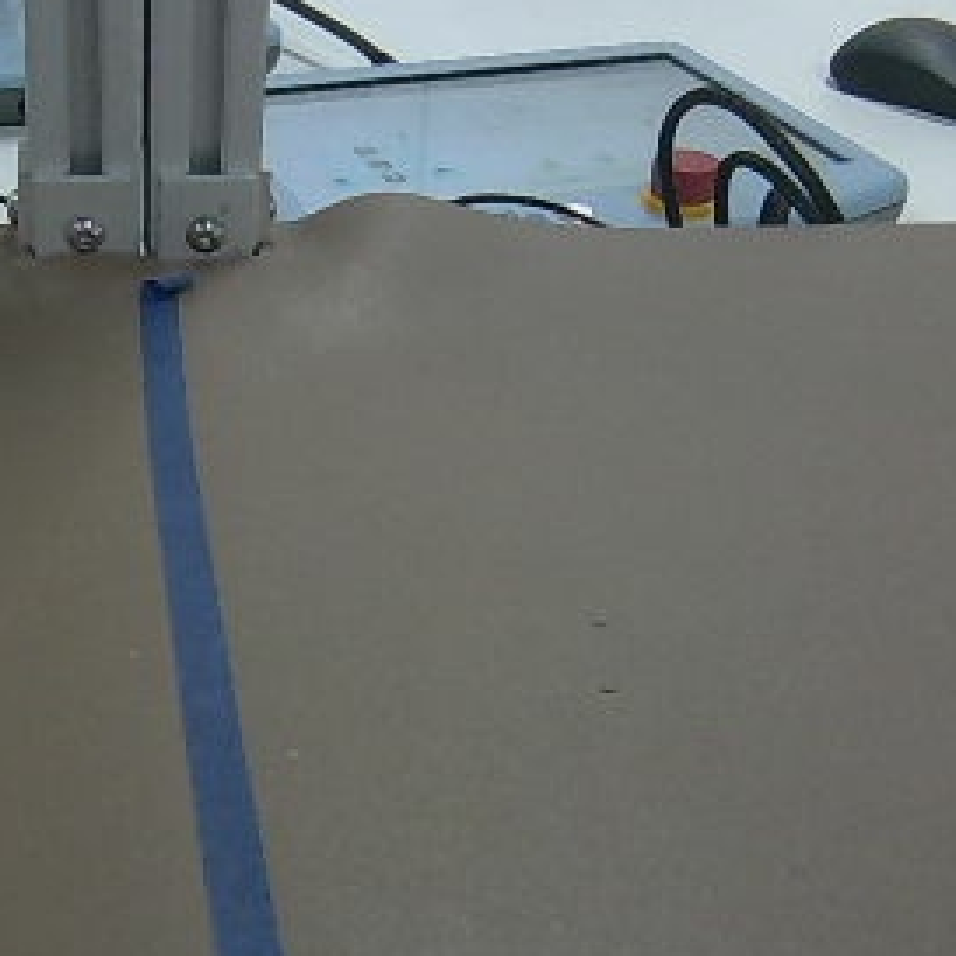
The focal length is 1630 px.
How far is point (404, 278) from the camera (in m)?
0.433
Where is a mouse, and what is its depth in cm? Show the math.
Position in the image: (929, 68)
Edge pixels: (919, 111), (942, 23)
Size in pixels = sqrt((942 - 919)**2 + (111 - 23)**2) = 91 px
Actual size ~ 4.9 cm
Depth = focal length * actual size / size in pixels = 1630 * 4.9 / 91 = 87.8 cm
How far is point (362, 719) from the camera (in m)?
0.286
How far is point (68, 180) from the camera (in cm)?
42.2
